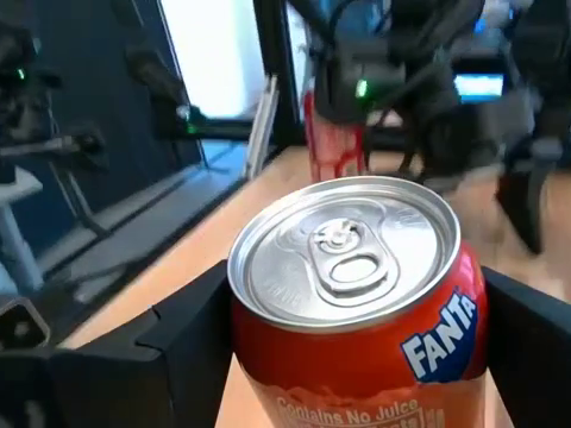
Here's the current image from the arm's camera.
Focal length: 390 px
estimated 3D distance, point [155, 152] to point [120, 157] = 8.8 in
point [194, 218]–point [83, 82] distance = 75.9 in
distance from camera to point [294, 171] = 21.0 in
